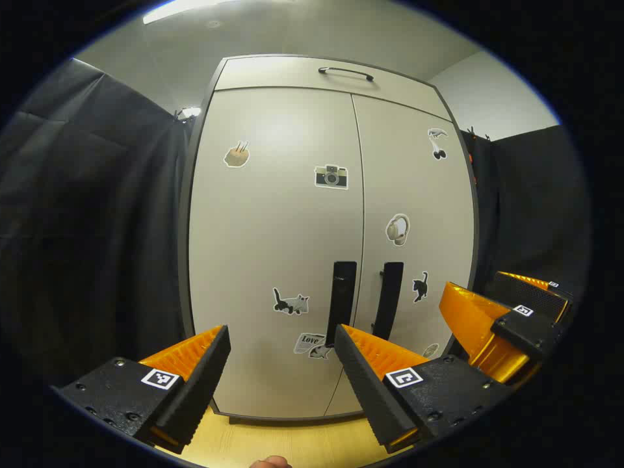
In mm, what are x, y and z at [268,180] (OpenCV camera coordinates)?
(-56, -80, 259)

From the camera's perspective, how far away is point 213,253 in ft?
0.81

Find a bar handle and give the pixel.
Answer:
(346, 71)

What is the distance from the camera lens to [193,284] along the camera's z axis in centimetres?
24.1

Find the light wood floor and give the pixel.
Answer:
(283,441)

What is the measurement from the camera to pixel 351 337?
12.6 cm

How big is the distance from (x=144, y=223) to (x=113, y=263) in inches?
8.10

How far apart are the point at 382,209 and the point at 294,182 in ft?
0.43

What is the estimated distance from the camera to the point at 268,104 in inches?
10.24

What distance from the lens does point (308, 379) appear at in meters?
0.27

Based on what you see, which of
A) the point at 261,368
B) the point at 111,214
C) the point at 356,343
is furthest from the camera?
the point at 111,214

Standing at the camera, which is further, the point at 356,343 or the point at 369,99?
the point at 369,99

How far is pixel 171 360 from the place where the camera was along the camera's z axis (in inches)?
2.93

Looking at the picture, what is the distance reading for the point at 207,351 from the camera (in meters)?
0.10

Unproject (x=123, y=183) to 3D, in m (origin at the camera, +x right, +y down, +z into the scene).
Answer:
(-0.578, -0.187, 0.432)

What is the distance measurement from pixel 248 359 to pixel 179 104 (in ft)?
3.91

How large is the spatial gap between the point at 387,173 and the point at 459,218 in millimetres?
174

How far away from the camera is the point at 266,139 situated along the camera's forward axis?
0.849ft
